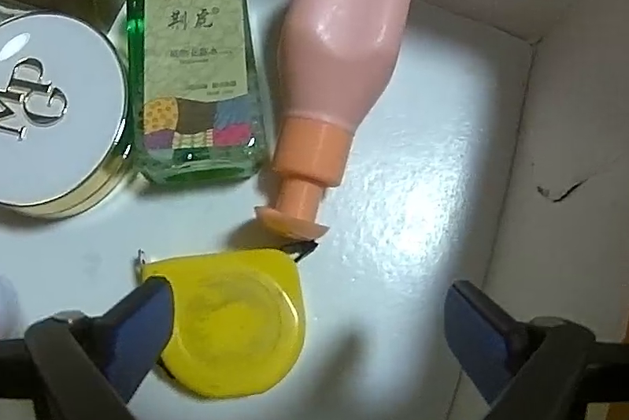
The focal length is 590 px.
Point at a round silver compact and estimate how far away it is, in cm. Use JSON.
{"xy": [37, 116], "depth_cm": 18.9}
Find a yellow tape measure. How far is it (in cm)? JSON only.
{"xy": [233, 321], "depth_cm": 18.8}
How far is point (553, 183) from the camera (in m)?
0.191
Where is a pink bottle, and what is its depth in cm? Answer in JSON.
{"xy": [344, 39], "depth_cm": 19.6}
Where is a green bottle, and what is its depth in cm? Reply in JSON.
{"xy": [190, 70], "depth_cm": 20.0}
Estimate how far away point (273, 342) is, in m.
0.186
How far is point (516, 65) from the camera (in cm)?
23.9
